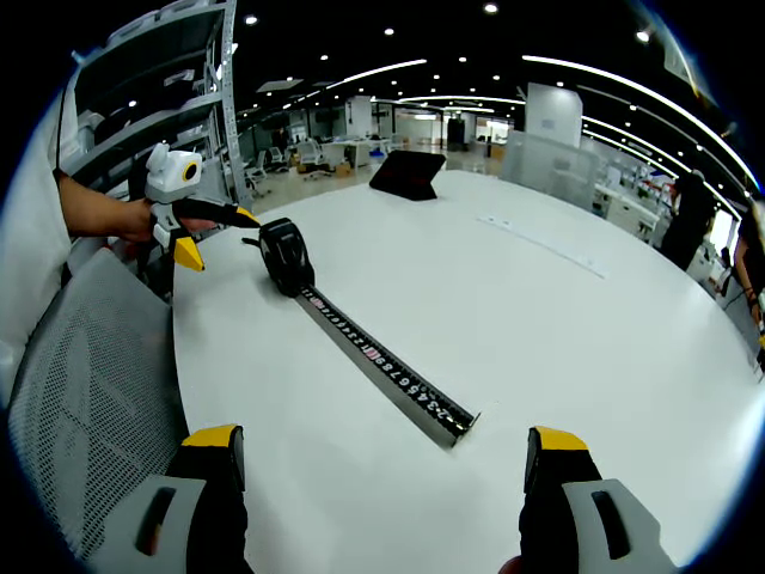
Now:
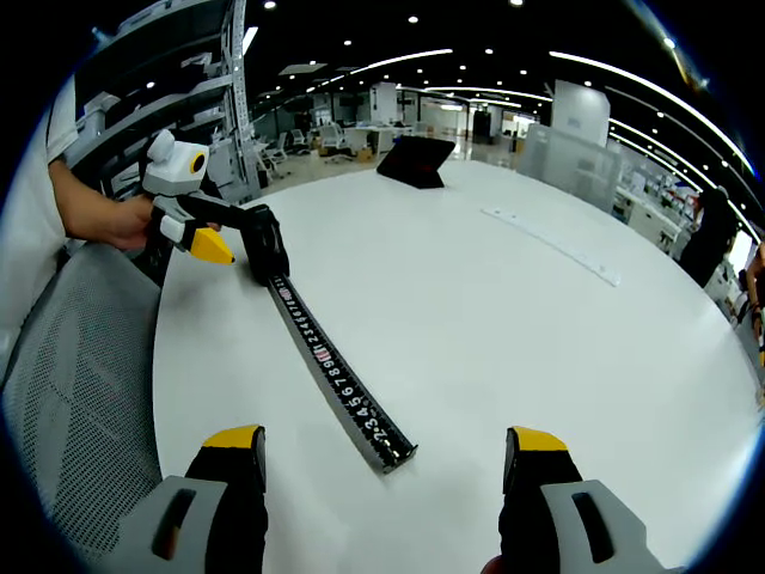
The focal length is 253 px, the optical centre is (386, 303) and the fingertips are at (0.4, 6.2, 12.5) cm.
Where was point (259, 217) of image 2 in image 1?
[283, 230]
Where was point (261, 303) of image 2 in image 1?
[291, 313]
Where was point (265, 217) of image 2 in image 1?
[290, 230]
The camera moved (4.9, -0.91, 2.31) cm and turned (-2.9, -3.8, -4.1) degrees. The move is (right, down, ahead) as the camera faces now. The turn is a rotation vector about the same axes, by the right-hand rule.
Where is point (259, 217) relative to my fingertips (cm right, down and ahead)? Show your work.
Same point in image 1: (283, 230)
Lens distortion: too large to triangulate
Depth: about 24.9 cm
Right of the camera: about -14.3 cm
Down from the camera: about -9.8 cm
From the fingertips = (right, down, depth) - fingertips = (-14.3, -9.8, 24.9) - (0.4, 6.2, 12.5) = (-14.7, -16.0, 12.4) cm
Is that point where the fingertips would close? no
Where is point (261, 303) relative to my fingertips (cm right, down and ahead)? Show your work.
Same point in image 1: (291, 313)
Lens distortion: too large to triangulate
Depth: about 25.6 cm
Right of the camera: about -13.9 cm
Down from the camera: about -0.1 cm
From the fingertips = (right, down, depth) - fingertips = (-13.9, -0.1, 25.6) - (0.4, 6.2, 12.5) = (-14.3, -6.3, 13.1) cm
Is that point where the fingertips would close? no
